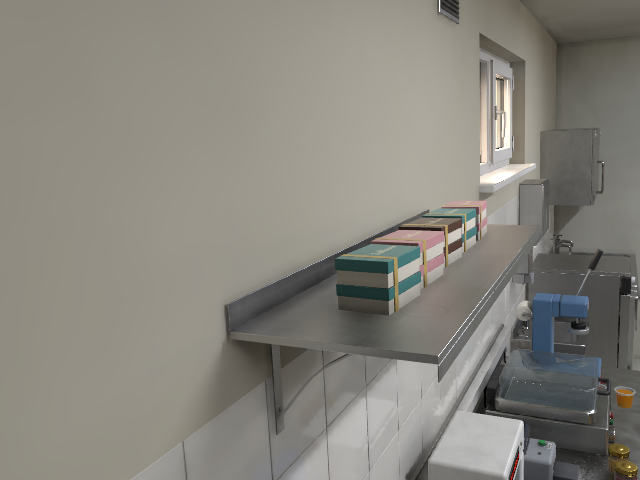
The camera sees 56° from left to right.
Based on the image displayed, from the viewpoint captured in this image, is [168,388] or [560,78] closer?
[168,388]

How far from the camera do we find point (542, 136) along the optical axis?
4.073 m

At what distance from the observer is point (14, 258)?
1.790 feet

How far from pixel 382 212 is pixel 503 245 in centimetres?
27.9

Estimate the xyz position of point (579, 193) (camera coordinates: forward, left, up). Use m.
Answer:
(4.034, -1.728, 0.310)

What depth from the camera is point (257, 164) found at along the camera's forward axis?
2.975 feet

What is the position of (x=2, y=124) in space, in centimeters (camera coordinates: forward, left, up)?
(53.1, 27.8, 10.1)

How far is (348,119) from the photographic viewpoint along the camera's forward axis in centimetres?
120.4

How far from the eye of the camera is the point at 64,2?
1.921 ft

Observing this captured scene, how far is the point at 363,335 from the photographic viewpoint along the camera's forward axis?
80.1 cm

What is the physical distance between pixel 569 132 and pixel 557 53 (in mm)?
1249

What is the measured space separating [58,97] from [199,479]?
513mm

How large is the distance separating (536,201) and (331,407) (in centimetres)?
241.0

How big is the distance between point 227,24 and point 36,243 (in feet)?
1.376

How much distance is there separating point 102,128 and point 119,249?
130 mm

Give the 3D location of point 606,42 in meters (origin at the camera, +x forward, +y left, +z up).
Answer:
(4.745, -2.244, 1.547)

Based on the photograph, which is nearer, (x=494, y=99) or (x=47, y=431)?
(x=47, y=431)

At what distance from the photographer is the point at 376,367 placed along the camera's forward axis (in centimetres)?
139.1

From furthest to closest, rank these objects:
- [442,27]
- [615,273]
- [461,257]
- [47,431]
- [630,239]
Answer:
1. [630,239]
2. [615,273]
3. [442,27]
4. [461,257]
5. [47,431]

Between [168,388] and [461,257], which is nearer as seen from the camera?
[168,388]

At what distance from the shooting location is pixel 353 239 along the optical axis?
1246mm

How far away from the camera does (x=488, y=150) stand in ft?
9.619

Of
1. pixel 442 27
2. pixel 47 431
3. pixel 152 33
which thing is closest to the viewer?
pixel 47 431
